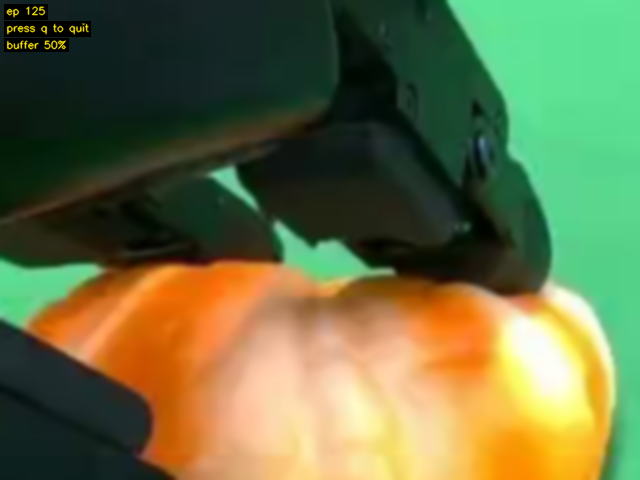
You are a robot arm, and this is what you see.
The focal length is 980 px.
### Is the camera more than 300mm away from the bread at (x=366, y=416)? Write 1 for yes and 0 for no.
0

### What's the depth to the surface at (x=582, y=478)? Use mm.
approximately 153mm

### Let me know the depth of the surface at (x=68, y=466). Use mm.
approximately 92mm

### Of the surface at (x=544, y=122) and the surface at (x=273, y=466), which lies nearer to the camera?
the surface at (x=273, y=466)

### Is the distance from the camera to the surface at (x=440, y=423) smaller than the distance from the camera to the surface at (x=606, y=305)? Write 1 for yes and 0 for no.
1

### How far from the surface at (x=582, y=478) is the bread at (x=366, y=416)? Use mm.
approximately 41mm

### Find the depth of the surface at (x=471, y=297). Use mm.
approximately 153mm

